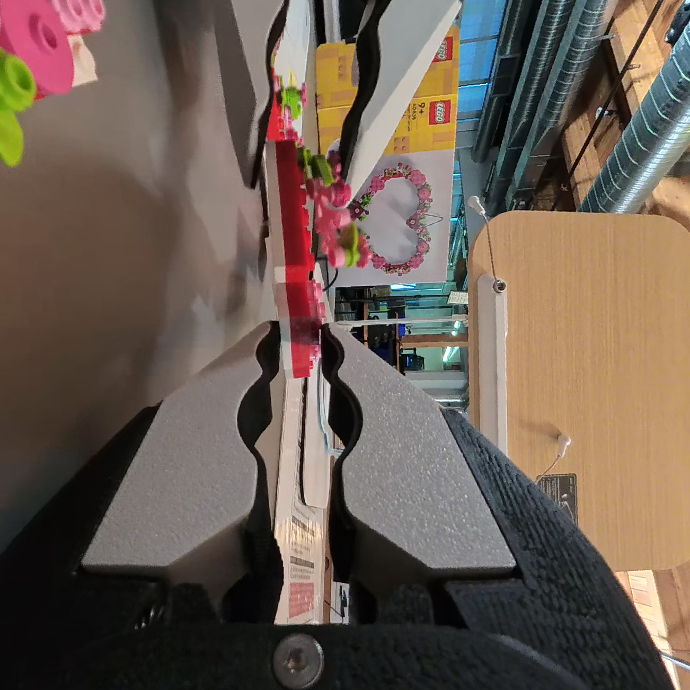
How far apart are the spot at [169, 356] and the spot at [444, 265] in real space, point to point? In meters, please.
Approx. 0.427 meters.
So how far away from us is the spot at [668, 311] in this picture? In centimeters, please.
Approx. 45.4 centimeters.
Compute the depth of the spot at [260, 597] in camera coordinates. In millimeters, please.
Approx. 171 millimeters.
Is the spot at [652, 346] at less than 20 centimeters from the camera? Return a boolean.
False
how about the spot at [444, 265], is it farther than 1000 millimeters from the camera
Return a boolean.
False
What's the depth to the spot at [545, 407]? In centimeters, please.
Approx. 42.1 centimeters.
